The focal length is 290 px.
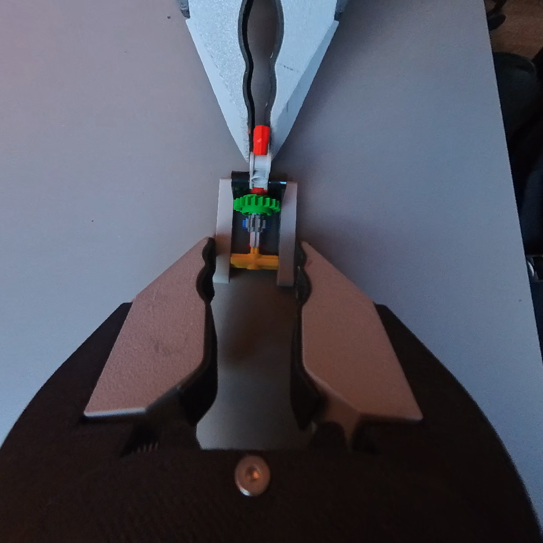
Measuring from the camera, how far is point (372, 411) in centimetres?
6.5

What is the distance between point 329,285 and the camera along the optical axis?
102 mm

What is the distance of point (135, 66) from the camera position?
0.17 m

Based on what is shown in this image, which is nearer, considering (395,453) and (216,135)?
(395,453)

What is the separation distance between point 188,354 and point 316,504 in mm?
43

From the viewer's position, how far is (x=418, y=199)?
0.565 ft

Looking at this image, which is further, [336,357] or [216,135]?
[216,135]

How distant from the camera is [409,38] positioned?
193mm

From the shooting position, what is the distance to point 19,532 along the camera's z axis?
0.145 feet

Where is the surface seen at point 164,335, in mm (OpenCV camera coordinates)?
(-30, 18, 80)

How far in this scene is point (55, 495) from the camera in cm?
4.8

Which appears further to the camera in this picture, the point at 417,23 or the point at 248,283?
the point at 417,23

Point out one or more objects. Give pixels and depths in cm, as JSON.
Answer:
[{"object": "grey desk", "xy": [57, 148], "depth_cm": 15.2}, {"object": "yellow cross-piece", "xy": [254, 259], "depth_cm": 14.4}, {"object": "small brick-built gear assembly", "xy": [256, 223], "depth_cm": 13.5}]

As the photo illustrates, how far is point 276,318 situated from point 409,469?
0.10 m

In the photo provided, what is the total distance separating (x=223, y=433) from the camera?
0.14m

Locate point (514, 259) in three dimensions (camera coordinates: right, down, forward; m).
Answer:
(0.134, -0.006, 0.172)

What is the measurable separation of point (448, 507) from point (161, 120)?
190mm

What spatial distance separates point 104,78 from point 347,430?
208 mm
